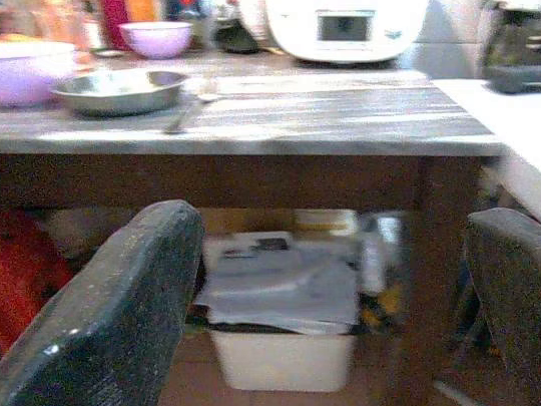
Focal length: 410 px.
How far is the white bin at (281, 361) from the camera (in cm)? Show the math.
Actual size ≈ 29.6 cm
Endpoints: (218, 359), (350, 364)
Size in pixels = √((350 − 218)² + (364 − 359)²) = 132 px
Depth = focal length × actual size / size in pixels = 410 × 29.6 / 132 = 91.9 cm
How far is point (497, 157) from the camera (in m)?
0.399
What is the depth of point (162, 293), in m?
0.075
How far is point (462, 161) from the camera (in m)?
0.406
